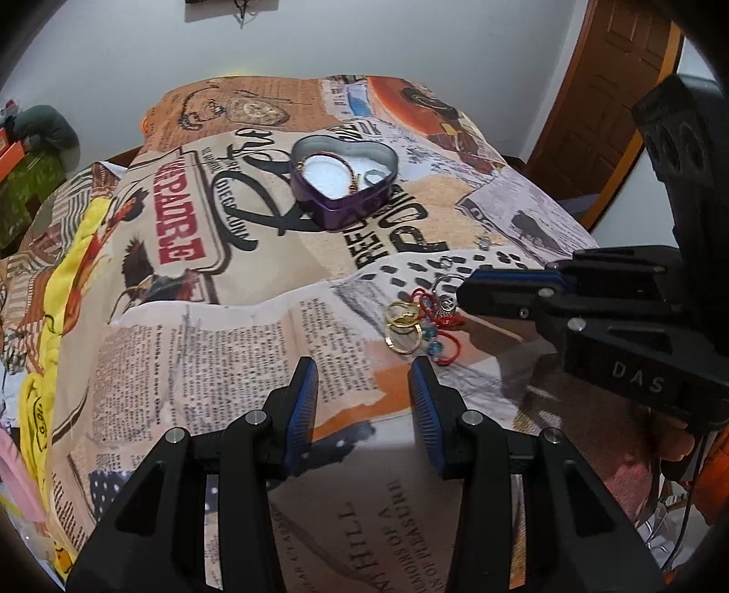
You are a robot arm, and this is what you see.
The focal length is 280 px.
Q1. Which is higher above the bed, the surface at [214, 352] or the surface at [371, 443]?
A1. the surface at [371, 443]

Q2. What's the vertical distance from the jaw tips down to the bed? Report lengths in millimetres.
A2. 15 millimetres

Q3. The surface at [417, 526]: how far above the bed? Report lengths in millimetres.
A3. 28 millimetres

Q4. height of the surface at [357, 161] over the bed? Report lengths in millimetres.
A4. 27 millimetres

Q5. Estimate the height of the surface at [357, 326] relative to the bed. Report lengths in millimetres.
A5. 15 millimetres

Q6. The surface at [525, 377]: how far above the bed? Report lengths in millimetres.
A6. 29 millimetres

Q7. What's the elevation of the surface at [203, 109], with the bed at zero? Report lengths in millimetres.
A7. 23 millimetres

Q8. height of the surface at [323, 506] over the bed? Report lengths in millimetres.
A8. 18 millimetres

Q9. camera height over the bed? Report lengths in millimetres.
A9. 137 millimetres

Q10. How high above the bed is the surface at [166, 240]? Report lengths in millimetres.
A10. 0 millimetres

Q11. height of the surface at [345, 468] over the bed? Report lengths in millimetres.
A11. 22 millimetres

